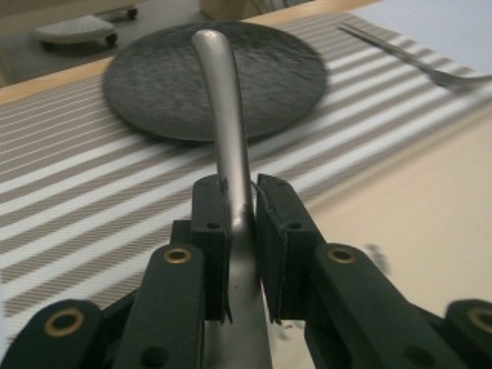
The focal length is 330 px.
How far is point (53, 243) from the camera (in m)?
0.21
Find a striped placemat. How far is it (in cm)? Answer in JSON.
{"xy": [89, 182], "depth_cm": 25.0}
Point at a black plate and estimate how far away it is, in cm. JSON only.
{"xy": [152, 82], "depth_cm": 31.5}
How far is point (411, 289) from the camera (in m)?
0.18
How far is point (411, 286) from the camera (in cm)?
18.4
